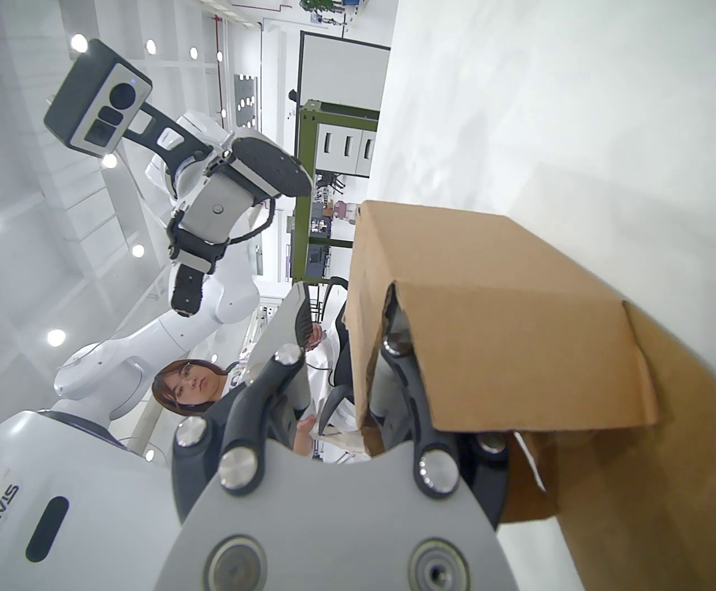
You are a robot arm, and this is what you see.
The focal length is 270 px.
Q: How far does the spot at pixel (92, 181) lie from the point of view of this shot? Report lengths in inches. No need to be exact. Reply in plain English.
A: The spot at pixel (92, 181) sits about 152 inches away.
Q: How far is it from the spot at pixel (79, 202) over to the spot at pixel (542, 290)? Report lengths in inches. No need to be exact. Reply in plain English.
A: About 224 inches apart.
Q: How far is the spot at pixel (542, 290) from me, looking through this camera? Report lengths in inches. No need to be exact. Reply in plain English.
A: The camera is 3 inches from the spot at pixel (542, 290).
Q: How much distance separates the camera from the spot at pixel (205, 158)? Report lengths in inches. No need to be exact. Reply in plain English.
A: Roughly 9 inches.
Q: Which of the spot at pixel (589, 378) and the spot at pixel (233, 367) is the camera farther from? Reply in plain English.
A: The spot at pixel (233, 367) is further.
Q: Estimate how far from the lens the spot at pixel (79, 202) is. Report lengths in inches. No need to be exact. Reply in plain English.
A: Approximately 147 inches.
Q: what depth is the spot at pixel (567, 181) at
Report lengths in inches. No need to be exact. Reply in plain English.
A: 4 inches, roughly.
